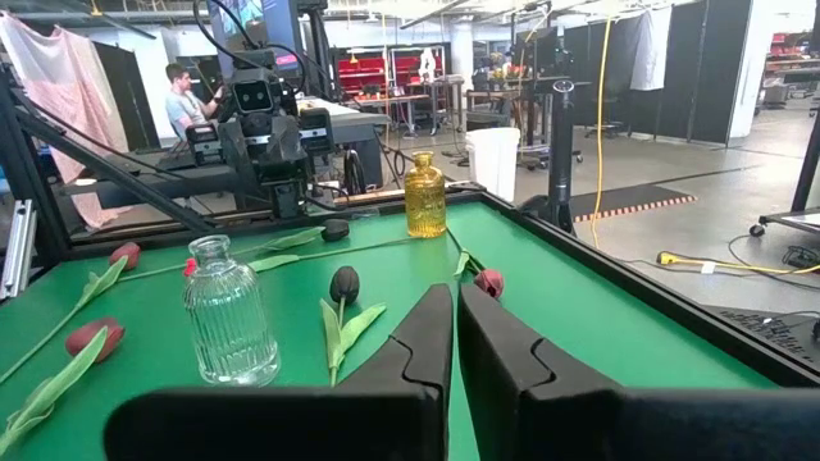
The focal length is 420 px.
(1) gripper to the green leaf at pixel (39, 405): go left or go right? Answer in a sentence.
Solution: That's left.
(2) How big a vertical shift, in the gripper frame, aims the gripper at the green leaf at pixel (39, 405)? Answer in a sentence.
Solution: The green leaf at pixel (39, 405) is 18.3 centimeters down.
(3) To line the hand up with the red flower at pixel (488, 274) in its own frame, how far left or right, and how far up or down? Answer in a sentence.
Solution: In the tool frame, pointing the fingers straight at the red flower at pixel (488, 274) calls for a shift of 6.5 centimeters right and 13.8 centimeters down.
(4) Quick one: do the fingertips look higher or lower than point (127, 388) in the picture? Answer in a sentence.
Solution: The fingertips are higher in the picture.
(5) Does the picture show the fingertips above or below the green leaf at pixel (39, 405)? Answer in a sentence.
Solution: The fingertips appear above the green leaf at pixel (39, 405) in the picture.
